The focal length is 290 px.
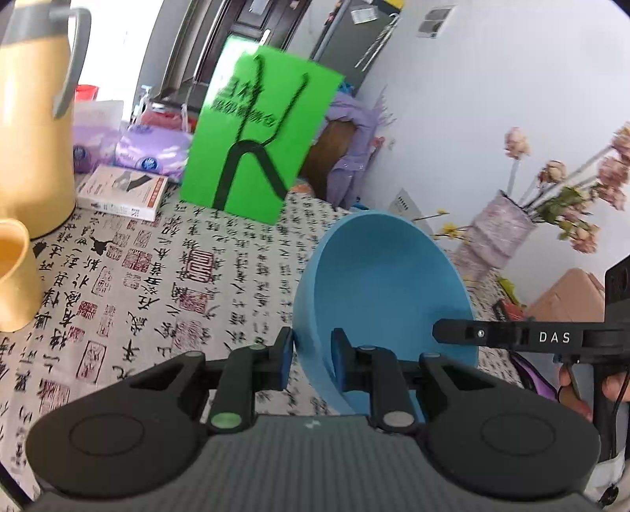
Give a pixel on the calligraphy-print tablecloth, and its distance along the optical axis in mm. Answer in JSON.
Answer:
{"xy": [157, 283], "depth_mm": 312}

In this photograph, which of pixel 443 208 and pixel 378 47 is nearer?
pixel 443 208

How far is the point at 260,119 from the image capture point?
374 mm

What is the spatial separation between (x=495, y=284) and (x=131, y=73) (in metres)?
2.83

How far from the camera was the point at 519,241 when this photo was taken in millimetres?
549

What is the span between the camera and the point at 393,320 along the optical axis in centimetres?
22.0

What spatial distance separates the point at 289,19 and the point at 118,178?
4.42 m

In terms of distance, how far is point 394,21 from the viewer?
79.77 inches

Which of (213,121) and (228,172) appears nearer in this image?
(213,121)

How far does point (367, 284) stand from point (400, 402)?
0.15m

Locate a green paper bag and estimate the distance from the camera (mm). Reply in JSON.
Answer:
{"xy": [259, 134], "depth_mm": 388}

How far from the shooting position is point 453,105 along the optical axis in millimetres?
1308

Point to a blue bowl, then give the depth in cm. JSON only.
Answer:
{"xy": [385, 283], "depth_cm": 22.0}

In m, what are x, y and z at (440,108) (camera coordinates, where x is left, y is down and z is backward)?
(-0.725, -0.887, -1.413)

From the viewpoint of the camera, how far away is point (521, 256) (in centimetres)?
83.3

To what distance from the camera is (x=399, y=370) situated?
8.4 cm

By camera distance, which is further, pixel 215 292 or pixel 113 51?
pixel 113 51

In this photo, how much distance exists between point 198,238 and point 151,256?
7.8cm

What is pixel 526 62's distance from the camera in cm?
82.3

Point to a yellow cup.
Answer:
(15, 275)

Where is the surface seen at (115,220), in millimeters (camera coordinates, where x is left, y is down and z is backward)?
(278, -59, -343)

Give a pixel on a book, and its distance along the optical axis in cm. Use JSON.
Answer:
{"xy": [122, 192], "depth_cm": 35.5}

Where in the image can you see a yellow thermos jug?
(31, 118)
